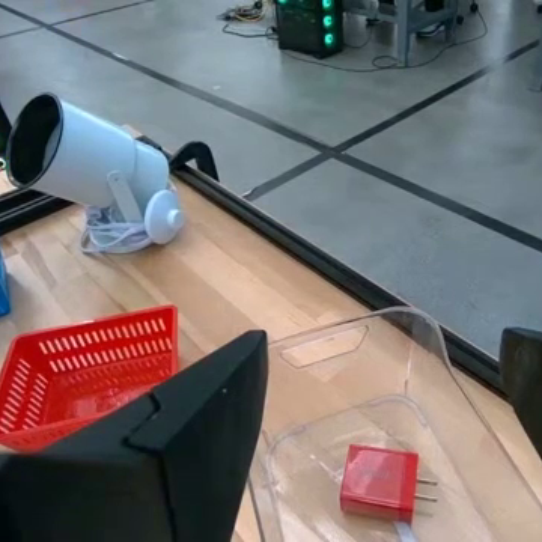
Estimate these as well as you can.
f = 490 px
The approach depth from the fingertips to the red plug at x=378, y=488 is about 7.5 in.
